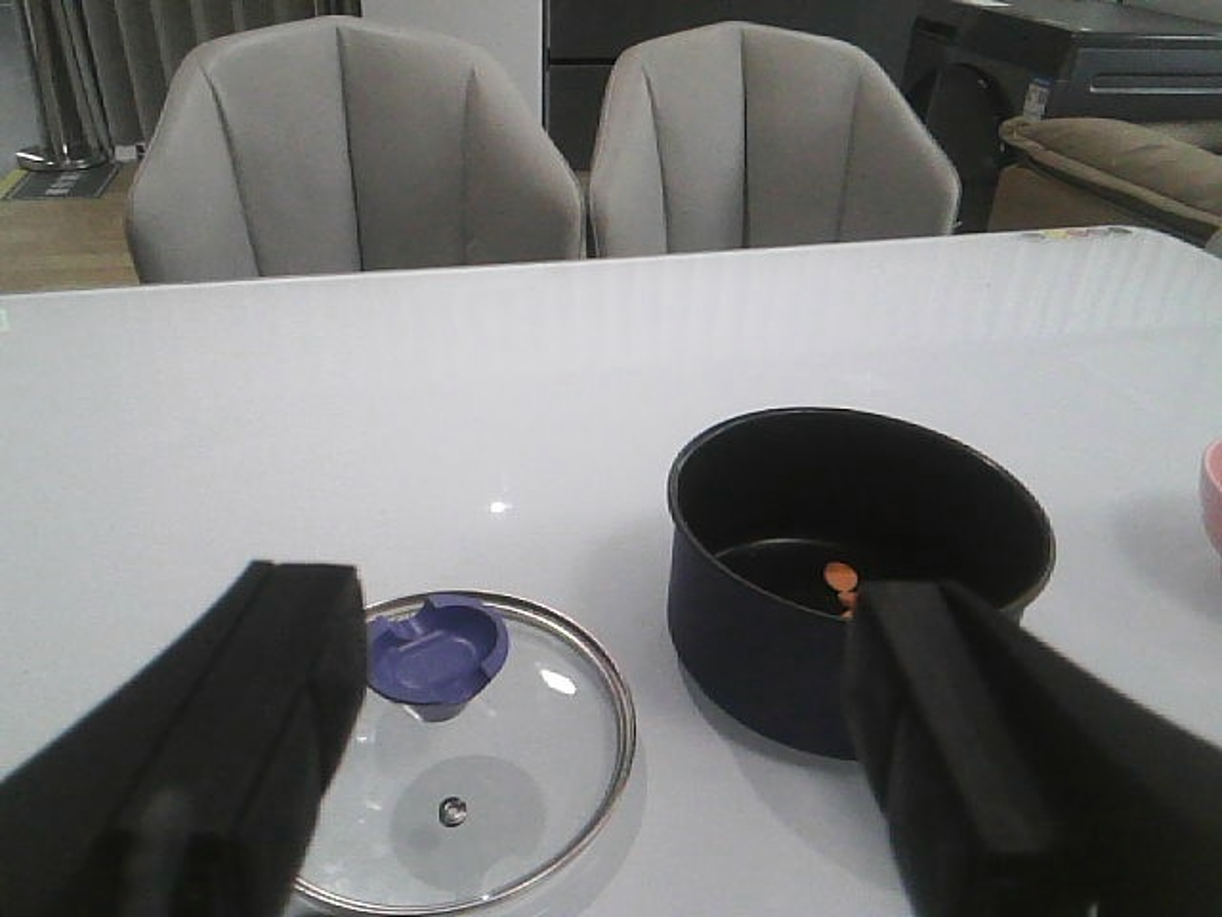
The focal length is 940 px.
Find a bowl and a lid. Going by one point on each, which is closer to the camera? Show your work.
Bowl: pixel (783, 491), depth: about 52.5 cm
Lid: pixel (472, 784), depth: about 40.2 cm
Depths: 40.2 < 52.5
Answer: lid
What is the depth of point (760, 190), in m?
1.235
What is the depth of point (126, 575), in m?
0.507
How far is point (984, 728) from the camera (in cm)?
8.6
